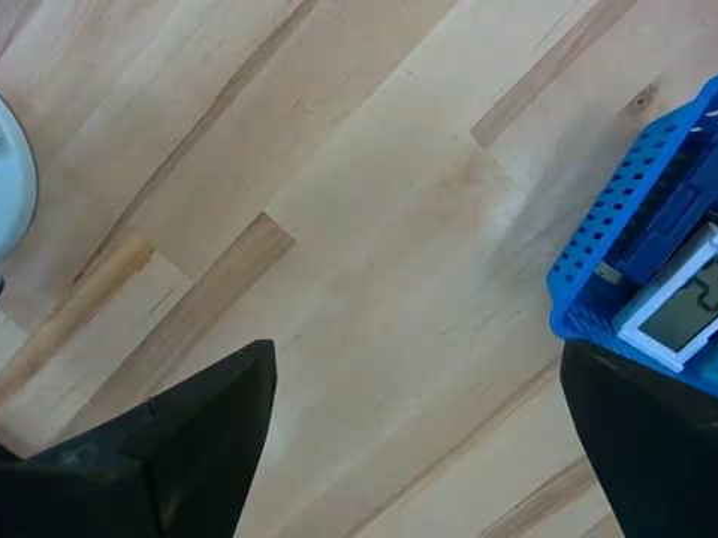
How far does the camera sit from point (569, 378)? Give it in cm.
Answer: 10.1 cm.
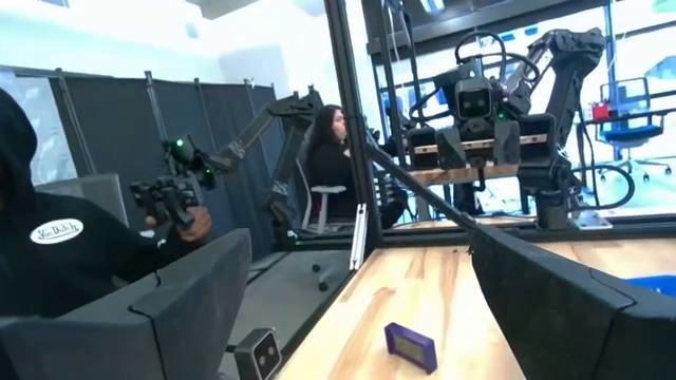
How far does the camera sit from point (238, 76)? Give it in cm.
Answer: 359.1 cm.
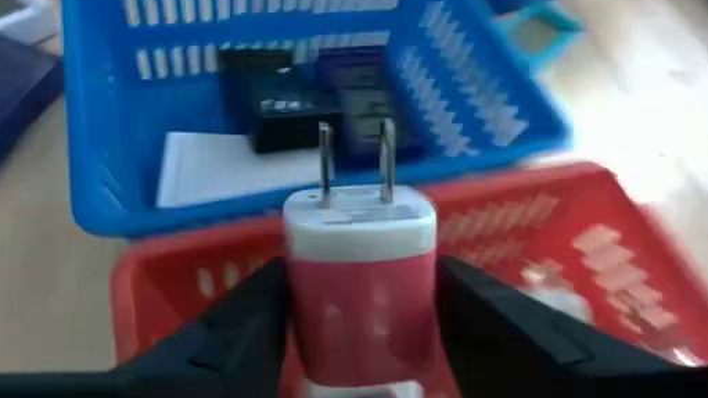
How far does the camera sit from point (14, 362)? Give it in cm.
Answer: 13.1 cm.
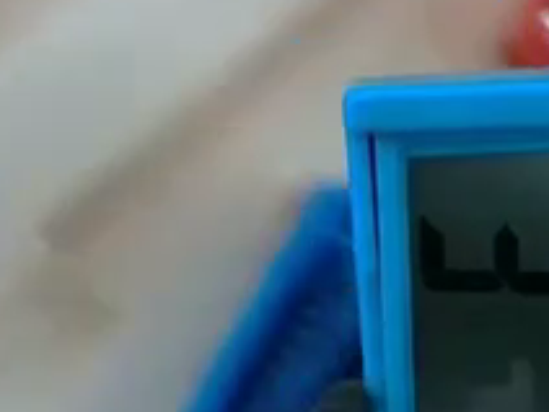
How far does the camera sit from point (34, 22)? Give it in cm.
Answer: 27.0 cm.
